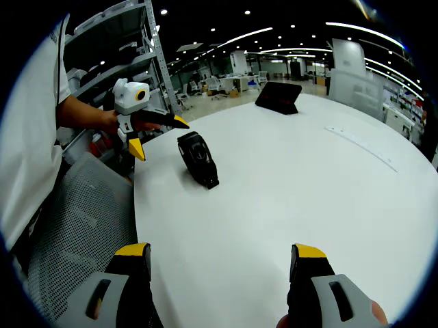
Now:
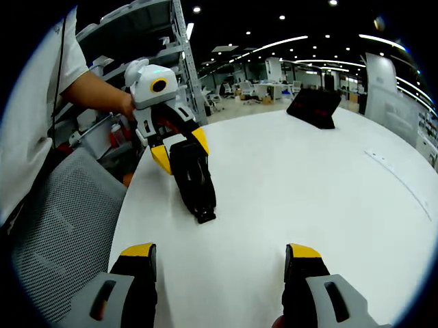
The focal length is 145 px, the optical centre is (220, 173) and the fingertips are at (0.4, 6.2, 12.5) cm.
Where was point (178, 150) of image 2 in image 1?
[183, 141]
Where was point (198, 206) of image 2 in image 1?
[205, 178]
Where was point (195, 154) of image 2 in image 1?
[200, 141]
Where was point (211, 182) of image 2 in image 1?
[212, 160]
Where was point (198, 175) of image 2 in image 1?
[204, 155]
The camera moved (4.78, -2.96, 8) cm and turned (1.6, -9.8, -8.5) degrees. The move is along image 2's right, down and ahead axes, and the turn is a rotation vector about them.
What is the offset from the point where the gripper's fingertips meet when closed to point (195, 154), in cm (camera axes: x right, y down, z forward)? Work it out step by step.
Match in image 1: (200, 141)
Lens distortion: small
With the camera's turn undone = (200, 141) rotated by (-1.6, 9.8, 8.5) degrees = (229, 145)
Shift in x = 229 - 195 = 34 px
Pixels from centre = 229 - 220 = 9 px
Depth = (focal length * move right - pixels from centre * move ahead) / shift = (145 * 4.78 - 9 * 8) / 34 = (693.1 - 72) / 34 = 621.1 / 34 = 18.3 cm
Right of the camera = (x - centre x) * depth / focal length = (195 - 220) * 18.3 / 145 = -3.2 cm
Down from the camera = (y - centre y) * depth / focal length = (154 - 173) * 18.3 / 145 = -2.4 cm
From the fingertips = (right, down, depth) - fingertips = (-3.2, -2.4, 18.3) - (0.4, 6.2, 12.5) = (-3.6, -8.6, 5.8) cm
Is that point where the fingertips would close? no
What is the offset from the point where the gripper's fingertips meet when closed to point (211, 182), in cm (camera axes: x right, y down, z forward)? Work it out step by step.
Match in image 1: (212, 160)
Lens distortion: small
With the camera's turn undone = (212, 160) rotated by (-1.6, 9.8, 8.5) degrees = (239, 165)
Shift in x = 239 - 211 = 28 px
Pixels from centre = 239 - 220 = 19 px
Depth = (focal length * move right - pixels from centre * move ahead) / shift = (145 * 4.78 - 19 * 8) / 28 = (693.1 - 152) / 28 = 541.1 / 28 = 19.3 cm
Right of the camera = (x - centre x) * depth / focal length = (211 - 220) * 19.3 / 145 = -1.2 cm
Down from the camera = (y - centre y) * depth / focal length = (182 - 173) * 19.3 / 145 = 1.2 cm
From the fingertips = (right, down, depth) - fingertips = (-1.2, 1.2, 19.3) - (0.4, 6.2, 12.5) = (-1.6, -5.0, 6.8) cm
Is that point where the fingertips would close? no
